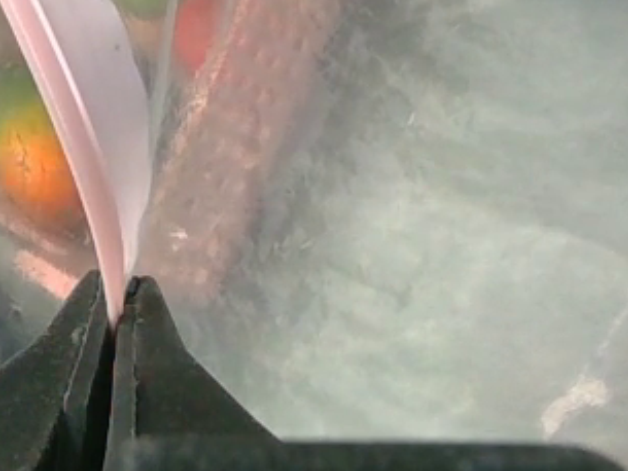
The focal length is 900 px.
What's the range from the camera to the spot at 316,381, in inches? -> ~16.2 in.
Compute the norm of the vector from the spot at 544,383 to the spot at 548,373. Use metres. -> ~0.004 m.
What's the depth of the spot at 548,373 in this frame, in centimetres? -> ~36.7 cm.
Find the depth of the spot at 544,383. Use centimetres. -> ~36.7 cm.
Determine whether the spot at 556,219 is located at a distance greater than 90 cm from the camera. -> No.
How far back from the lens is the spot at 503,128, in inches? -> ~15.5 in.
